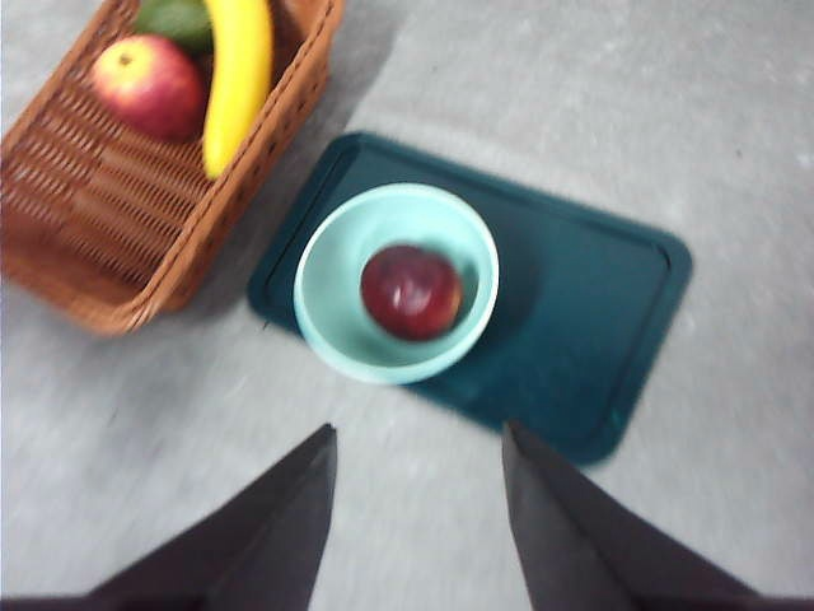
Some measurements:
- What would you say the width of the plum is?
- roughly 0.060 meters
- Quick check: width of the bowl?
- roughly 0.121 meters
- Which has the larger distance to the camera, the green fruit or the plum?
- the green fruit
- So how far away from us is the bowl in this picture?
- roughly 0.363 meters
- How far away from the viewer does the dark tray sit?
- roughly 0.356 meters
